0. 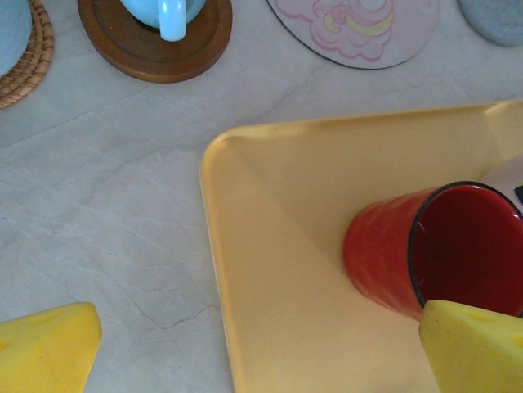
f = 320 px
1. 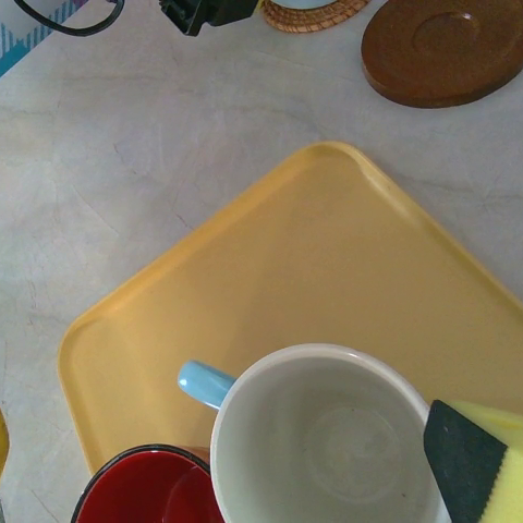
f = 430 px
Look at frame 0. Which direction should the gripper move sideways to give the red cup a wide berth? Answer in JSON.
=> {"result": "left"}
